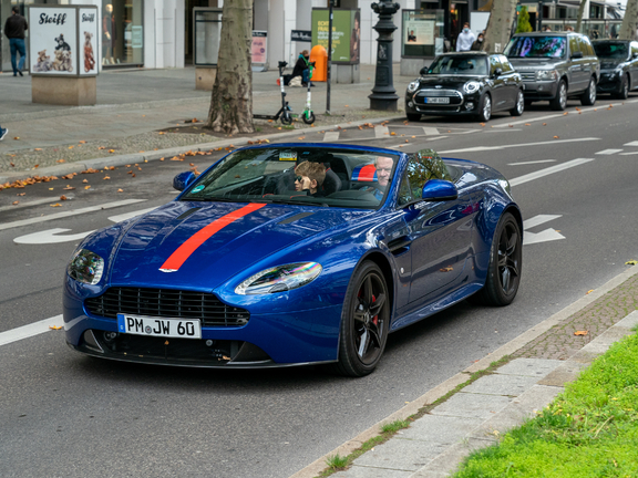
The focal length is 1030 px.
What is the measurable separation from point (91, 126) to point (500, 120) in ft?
34.3

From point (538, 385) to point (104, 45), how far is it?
3222 centimetres

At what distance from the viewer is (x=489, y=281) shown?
767cm

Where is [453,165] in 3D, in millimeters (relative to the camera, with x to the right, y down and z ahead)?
(1071, -586, 8211)

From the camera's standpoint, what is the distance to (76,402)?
546 centimetres

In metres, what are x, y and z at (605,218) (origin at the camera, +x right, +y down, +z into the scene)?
(3.30, -0.24, 11.88)

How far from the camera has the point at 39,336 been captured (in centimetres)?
684

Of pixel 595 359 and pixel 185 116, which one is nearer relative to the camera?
pixel 595 359

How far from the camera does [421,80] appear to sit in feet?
81.0

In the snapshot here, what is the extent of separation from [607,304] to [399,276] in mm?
1919

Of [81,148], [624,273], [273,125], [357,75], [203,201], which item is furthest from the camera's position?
[357,75]

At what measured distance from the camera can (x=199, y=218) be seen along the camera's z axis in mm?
6273

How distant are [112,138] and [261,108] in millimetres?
6665

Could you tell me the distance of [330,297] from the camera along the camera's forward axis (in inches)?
220

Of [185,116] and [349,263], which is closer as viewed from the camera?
[349,263]

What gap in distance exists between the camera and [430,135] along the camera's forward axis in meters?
21.5

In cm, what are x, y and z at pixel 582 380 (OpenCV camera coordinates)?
(133, 71, 522)

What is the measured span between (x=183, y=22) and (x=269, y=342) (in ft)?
114

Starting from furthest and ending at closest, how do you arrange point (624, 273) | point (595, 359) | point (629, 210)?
point (629, 210)
point (624, 273)
point (595, 359)

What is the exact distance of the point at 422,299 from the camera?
667 cm

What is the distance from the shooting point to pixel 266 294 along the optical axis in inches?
214

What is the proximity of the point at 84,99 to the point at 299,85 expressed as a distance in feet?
32.8

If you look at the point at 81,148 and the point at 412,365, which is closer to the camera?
the point at 412,365
